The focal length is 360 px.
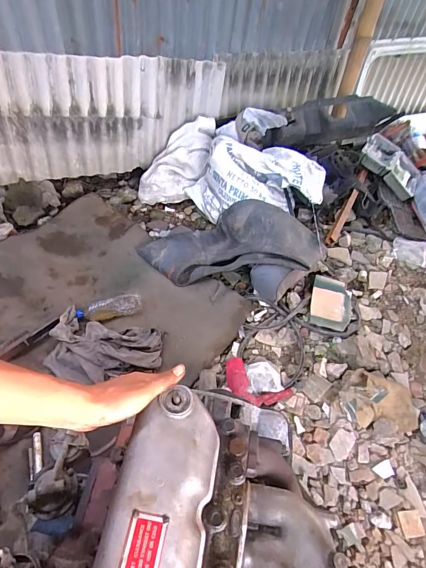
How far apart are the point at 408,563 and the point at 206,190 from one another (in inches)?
54.92

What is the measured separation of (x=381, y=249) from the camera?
5.308ft

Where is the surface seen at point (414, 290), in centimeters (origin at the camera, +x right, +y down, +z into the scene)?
(83.8, 2.8, 149.0)

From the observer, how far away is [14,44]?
1340 millimetres

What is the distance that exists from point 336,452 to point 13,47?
181.5 cm

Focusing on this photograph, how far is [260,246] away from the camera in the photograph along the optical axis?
135.5cm

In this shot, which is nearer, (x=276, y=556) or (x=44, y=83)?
(x=276, y=556)

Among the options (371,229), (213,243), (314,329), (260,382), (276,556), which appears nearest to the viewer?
(276,556)

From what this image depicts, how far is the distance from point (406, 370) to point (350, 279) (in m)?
0.413

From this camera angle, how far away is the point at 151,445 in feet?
1.328

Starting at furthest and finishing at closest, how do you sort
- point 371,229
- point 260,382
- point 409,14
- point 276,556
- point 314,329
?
point 409,14 → point 371,229 → point 314,329 → point 260,382 → point 276,556

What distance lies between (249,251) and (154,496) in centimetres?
107.4

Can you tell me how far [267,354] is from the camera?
1.272 m

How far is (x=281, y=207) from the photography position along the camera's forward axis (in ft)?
4.948

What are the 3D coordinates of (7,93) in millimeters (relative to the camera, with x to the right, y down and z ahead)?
(-775, -720, 1354)

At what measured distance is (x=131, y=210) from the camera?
171.1 centimetres

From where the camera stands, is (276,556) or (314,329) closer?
(276,556)

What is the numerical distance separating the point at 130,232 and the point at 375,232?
1132mm

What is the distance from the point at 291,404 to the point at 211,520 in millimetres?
758

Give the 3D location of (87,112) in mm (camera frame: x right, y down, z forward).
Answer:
(-531, -724, 1511)

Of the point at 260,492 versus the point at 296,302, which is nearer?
the point at 260,492

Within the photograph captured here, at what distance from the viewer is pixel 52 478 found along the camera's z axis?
22.26 inches

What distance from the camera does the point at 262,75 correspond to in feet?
5.623
